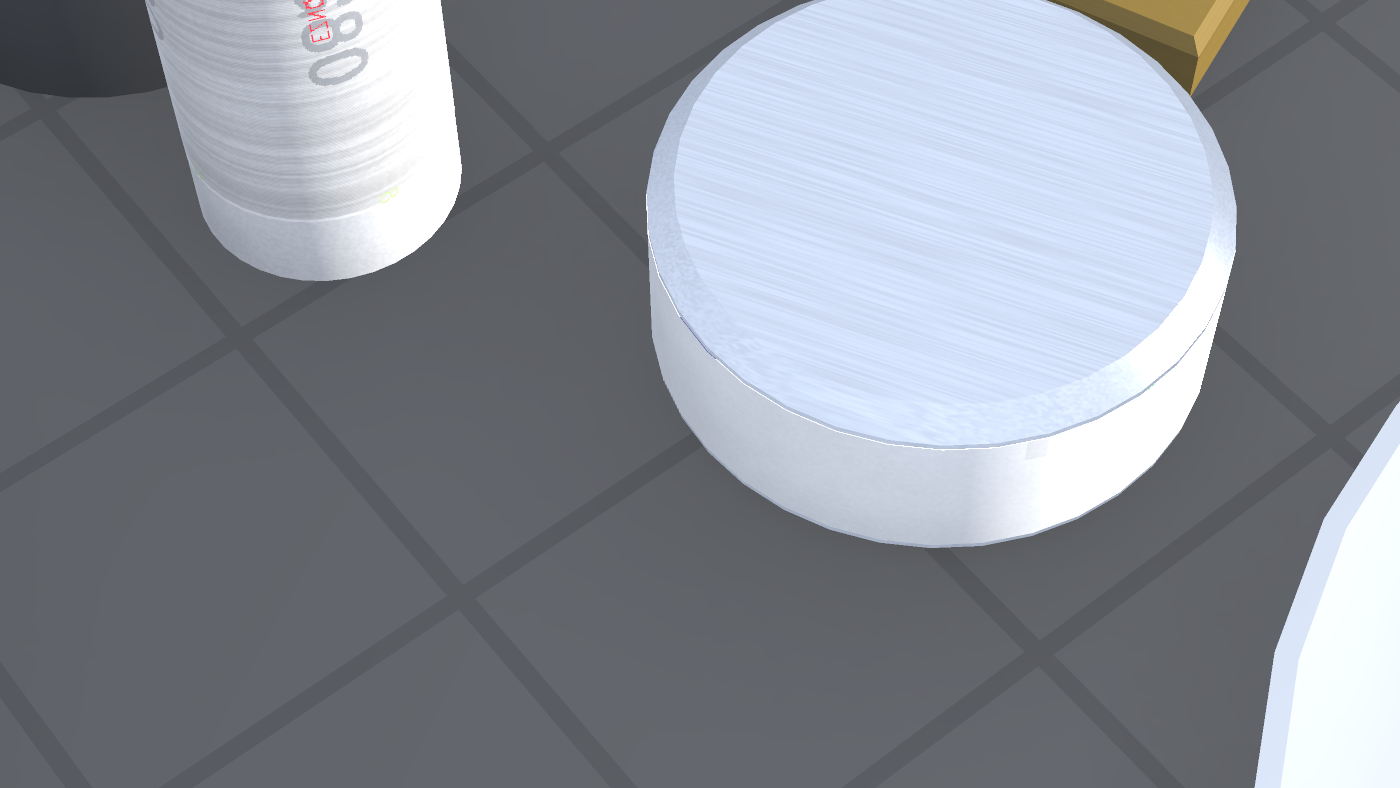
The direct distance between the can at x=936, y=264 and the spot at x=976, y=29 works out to 4.4 centimetres.
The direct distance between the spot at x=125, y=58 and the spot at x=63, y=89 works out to 1.3 centimetres.
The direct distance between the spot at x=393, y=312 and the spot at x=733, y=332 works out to 6.9 centimetres.
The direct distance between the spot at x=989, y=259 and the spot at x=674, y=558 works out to 6.3 centimetres.
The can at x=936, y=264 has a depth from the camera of 37.5 centimetres.
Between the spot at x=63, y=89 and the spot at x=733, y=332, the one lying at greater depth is the spot at x=63, y=89.
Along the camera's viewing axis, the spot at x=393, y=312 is 41.4 centimetres out.
